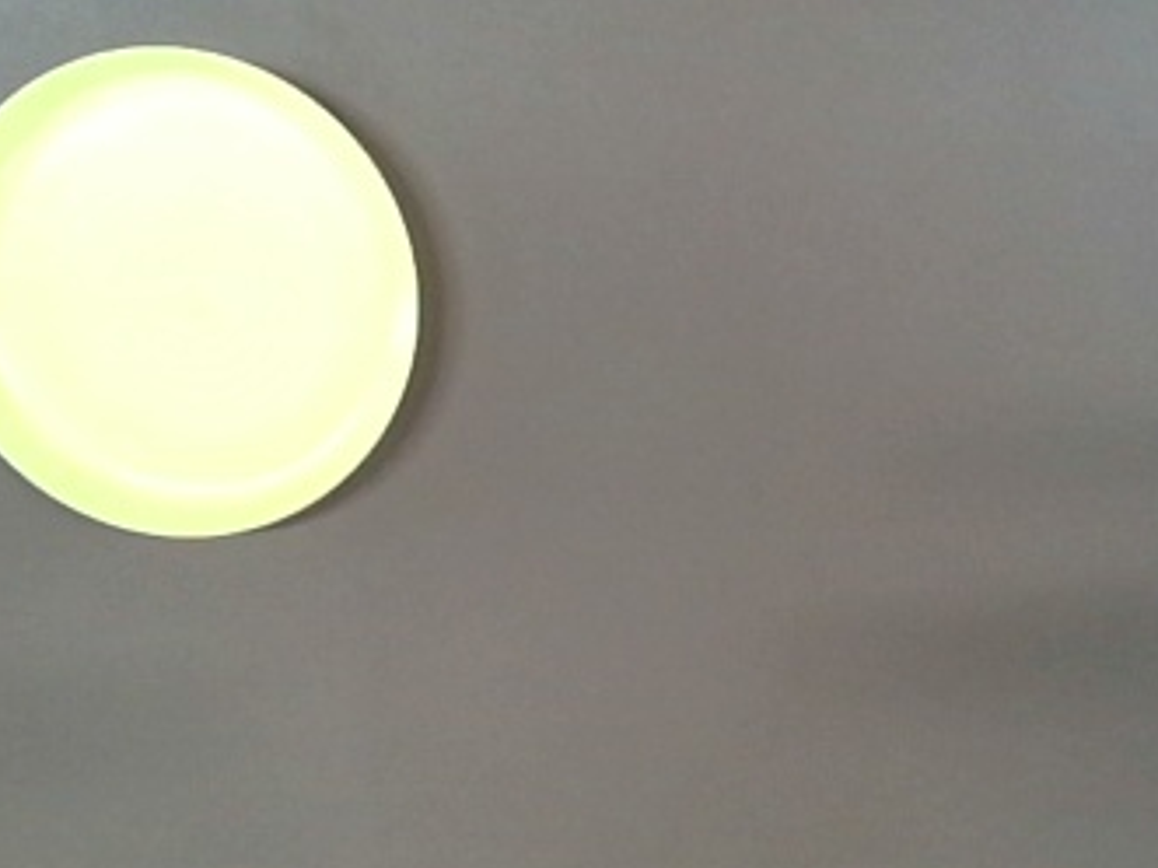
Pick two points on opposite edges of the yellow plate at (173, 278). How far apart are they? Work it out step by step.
Real span ≈ 18.4 cm
Edge pixels: (6, 458), (338, 126)
Span in the image = √((338 - 6)² + (458 - 126)²) = 470 px
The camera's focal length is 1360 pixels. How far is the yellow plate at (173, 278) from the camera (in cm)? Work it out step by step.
Depth = focal length · real span / span in the image = 1360 · 18.4 / 470 = 53.2 cm
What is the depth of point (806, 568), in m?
0.550
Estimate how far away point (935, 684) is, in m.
0.559
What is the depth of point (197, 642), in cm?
55.6
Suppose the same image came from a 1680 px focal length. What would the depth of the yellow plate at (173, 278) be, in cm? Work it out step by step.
Depth = focal length · real span / span in the image = 1680 · 18.4 / 470 = 65.8 cm
